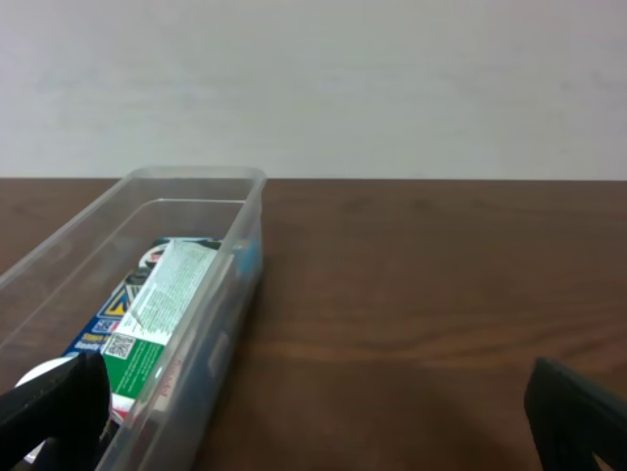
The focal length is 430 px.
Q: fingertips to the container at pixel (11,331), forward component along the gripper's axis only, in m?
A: Approx. 0.144 m
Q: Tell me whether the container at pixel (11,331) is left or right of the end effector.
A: Left
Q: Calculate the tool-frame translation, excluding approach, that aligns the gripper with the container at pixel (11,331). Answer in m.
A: 0.195 m left, then 0.097 m down
